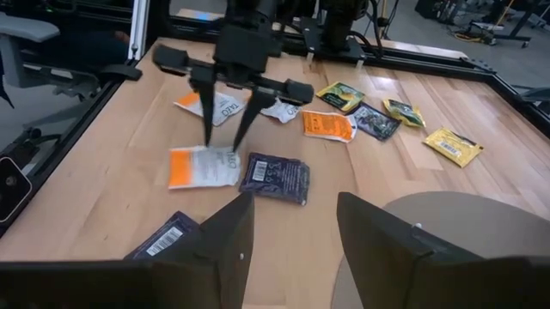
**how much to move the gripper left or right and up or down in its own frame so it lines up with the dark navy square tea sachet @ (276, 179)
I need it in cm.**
It's 0.7 centimeters to the left and 8.1 centimeters down in the gripper's frame.

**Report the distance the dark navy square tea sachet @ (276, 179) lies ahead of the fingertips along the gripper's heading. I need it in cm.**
Close to 19.2 centimeters.

